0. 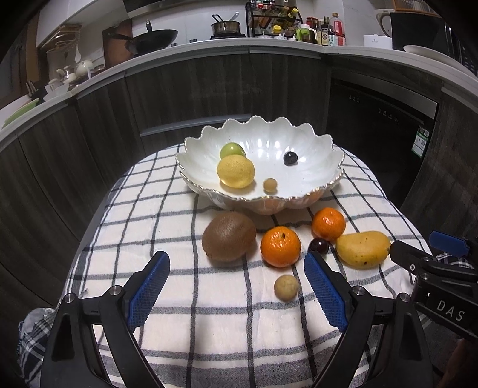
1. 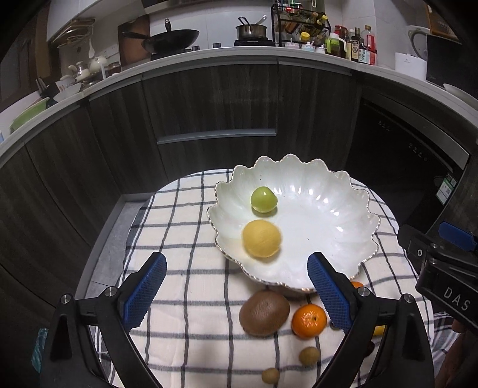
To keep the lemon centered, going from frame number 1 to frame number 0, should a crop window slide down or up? Up
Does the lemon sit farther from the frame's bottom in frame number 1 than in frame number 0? No
